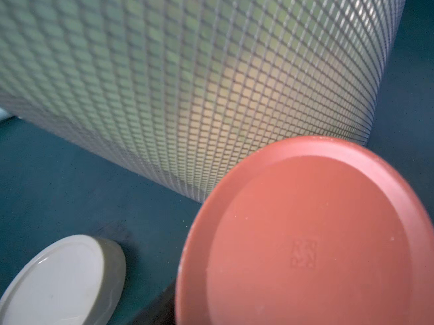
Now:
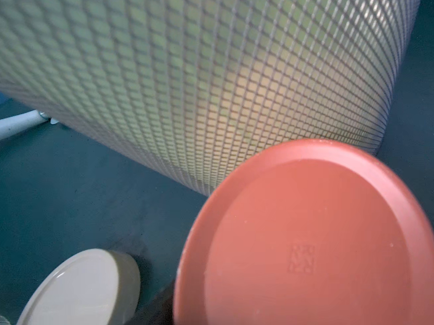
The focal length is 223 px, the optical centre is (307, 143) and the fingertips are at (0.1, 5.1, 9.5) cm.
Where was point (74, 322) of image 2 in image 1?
[57, 304]
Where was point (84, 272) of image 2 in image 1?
[67, 258]
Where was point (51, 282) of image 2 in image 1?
[33, 267]
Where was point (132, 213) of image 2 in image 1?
[114, 201]
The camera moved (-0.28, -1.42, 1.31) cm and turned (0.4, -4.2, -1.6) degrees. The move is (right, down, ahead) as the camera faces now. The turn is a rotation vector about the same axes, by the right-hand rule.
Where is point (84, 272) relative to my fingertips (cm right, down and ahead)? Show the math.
Same point in image 1: (67, 258)
Lens distortion: small
Without the rotation = (67, 258) rotated by (-0.4, 4.2, 1.6) degrees = (96, 246)
Disparity in y = 246 − 272 = -26 px
Pixels from centre = 246 − 143 = 103 px
Depth = (focal length × move down − pixels from centre × move ahead) ÷ disparity = (223 × (-1.42) − 103 × 1.31) ÷ (-26) = (-316.66 − 134.93) ÷ (-26) = -451.59 ÷ (-26) = 17.4 cm
Right of the camera ≈ -17.4 cm
Down from the camera ≈ 9.5 cm
From the fingertips = (right, down, depth) − fingertips = (-17.4, 9.5, 17.4) − (0.1, 5.1, 9.5) = (-17.5, 4.4, 7.9) cm
Between the fingers? no
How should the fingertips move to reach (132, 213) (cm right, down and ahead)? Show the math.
Same point in image 1: (114, 201)
Lens distortion: small, but non-square pixels can throw off triangulation
Estimated depth ≈ 22.0 cm
Right of the camera ≈ -17.3 cm
Down from the camera ≈ 6.5 cm
From the fingertips = (right, down, depth) − fingertips = (-17.3, 6.5, 22.0) − (0.1, 5.1, 9.5) = (-17.4, 1.4, 12.5) cm
Between the fingers? no
